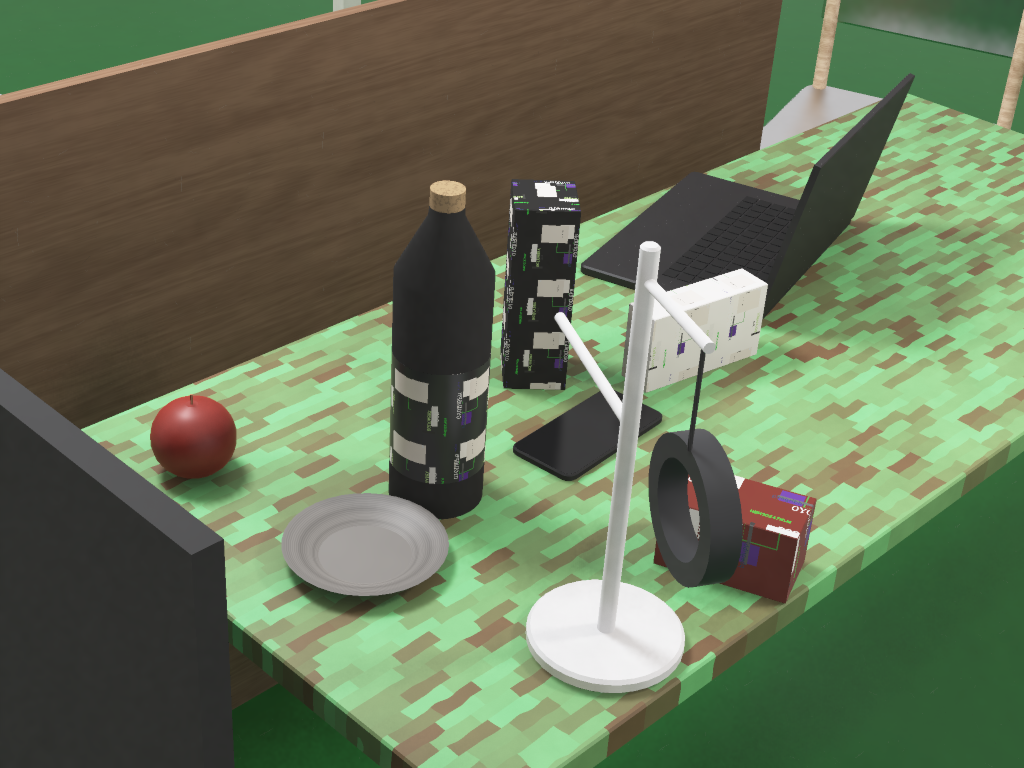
(1) does pixel x=804, y=545 exceed 310 cm in distance from the camera
Solution: nope
(2) Distance between the phone near x=579, y=438 and the laptop near x=752, y=218 please
Give it in cm.
Solution: 56
(3) I'd like to know which is nearer the camera: the phone near x=579, y=438 or the laptop near x=752, y=218.
Solution: phone
